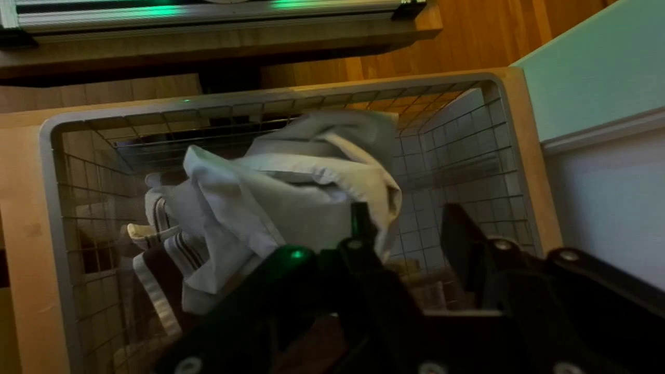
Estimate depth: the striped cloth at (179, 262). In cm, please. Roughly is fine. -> About 50 cm from the camera.
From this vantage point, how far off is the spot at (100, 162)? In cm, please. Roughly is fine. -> Approximately 45 cm.
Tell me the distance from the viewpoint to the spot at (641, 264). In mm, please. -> Roughly 459 mm from the viewpoint.
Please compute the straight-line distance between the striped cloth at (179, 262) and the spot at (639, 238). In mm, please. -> Roughly 572 mm.
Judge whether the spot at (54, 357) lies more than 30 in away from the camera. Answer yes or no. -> no
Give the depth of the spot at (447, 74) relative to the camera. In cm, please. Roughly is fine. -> Close to 48 cm.
